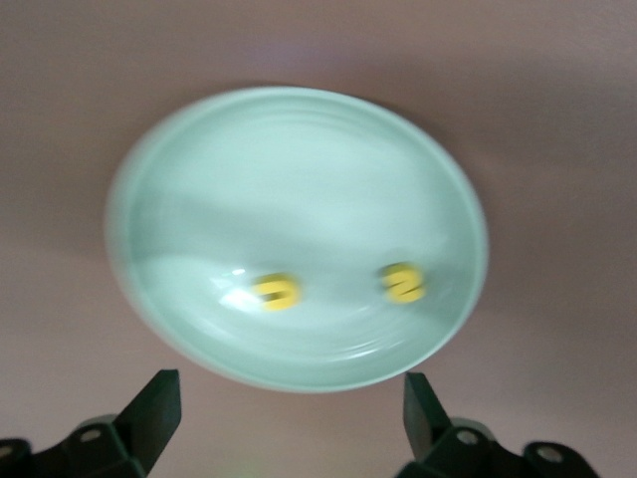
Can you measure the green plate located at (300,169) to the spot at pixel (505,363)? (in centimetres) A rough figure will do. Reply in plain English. I'd say 21 centimeters.
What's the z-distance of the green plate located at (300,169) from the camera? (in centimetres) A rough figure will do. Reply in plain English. It's about 20 centimeters away.
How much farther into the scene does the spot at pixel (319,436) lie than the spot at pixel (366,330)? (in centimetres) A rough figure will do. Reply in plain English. Something like 9 centimeters.
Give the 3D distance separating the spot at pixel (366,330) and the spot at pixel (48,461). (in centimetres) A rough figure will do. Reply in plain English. Around 19 centimeters.
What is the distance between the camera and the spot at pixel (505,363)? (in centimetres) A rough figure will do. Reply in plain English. Close to 28 centimeters.
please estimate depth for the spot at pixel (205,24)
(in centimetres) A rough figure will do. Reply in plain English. Depth: 17 centimeters.
